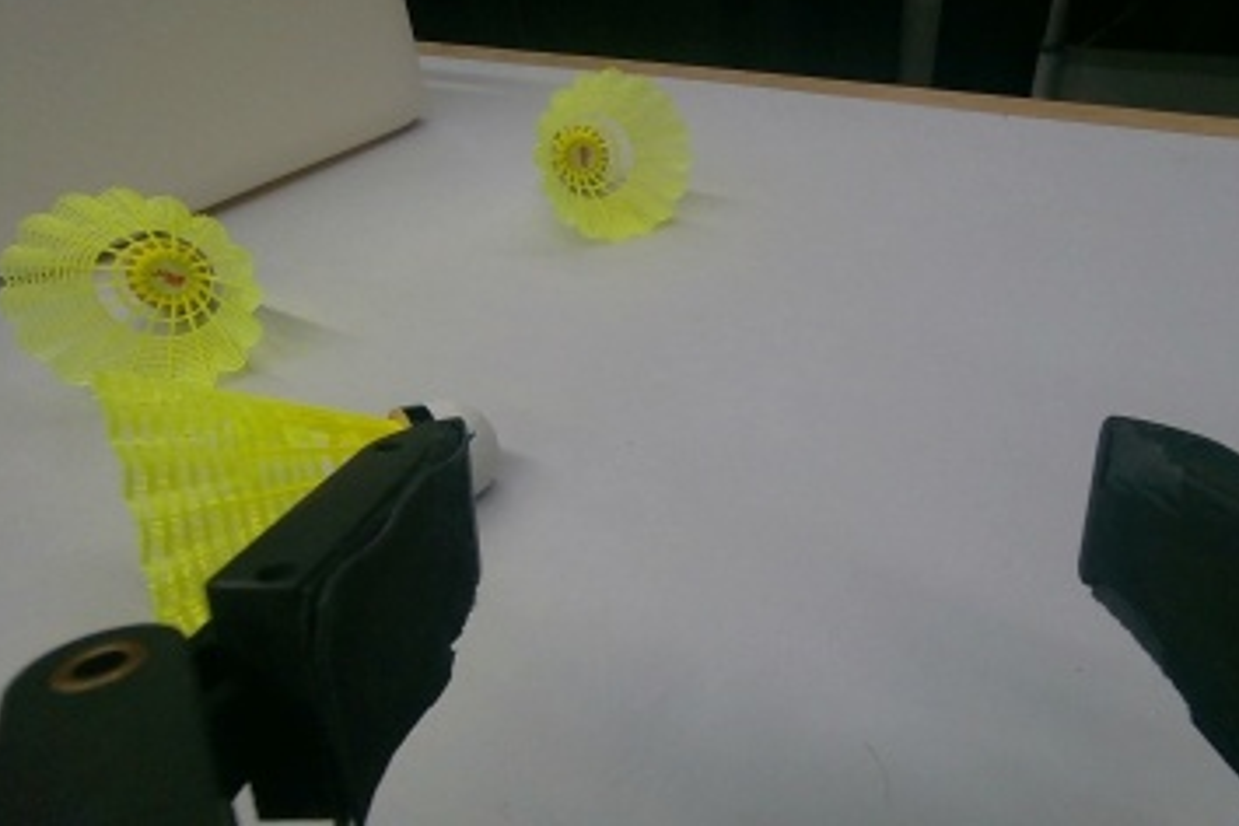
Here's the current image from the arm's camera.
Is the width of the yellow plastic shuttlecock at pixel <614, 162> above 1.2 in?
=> Yes
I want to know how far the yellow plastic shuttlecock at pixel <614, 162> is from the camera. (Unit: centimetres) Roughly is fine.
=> 31 cm
